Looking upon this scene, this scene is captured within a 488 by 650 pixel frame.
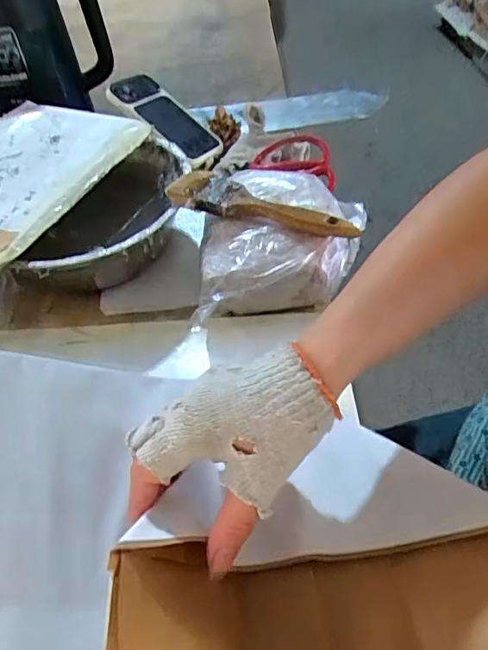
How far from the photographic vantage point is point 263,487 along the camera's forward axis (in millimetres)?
267

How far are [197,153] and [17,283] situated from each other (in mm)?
269

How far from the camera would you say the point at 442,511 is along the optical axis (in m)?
0.32

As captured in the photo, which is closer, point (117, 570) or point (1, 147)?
point (117, 570)

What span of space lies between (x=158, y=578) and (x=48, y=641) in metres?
0.07

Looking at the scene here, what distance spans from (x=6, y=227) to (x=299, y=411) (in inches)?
13.32

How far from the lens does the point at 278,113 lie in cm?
69.8

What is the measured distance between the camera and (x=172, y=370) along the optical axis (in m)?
0.44

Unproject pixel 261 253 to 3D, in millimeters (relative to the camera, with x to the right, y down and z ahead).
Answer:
(16, -63, 447)

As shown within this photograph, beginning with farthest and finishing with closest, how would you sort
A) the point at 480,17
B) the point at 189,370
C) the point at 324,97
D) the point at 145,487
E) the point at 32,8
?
the point at 480,17
the point at 324,97
the point at 32,8
the point at 189,370
the point at 145,487

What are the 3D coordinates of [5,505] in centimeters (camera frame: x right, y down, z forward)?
(-14.2, 10.8, 30.2)

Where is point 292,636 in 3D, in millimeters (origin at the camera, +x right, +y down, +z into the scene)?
(28, 180, 293)

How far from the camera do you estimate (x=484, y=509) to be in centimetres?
31.7

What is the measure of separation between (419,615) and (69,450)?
0.24 m

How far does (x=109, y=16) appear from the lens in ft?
3.52

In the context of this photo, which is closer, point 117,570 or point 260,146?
point 117,570

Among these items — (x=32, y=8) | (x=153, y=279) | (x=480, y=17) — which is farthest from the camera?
(x=480, y=17)

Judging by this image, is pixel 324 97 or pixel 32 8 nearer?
pixel 32 8

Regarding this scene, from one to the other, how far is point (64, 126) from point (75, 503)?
42.2 cm

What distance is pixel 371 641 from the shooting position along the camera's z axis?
0.29 meters

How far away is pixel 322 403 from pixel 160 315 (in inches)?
10.00

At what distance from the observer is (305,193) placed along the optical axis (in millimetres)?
493

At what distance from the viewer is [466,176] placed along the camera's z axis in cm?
33.4
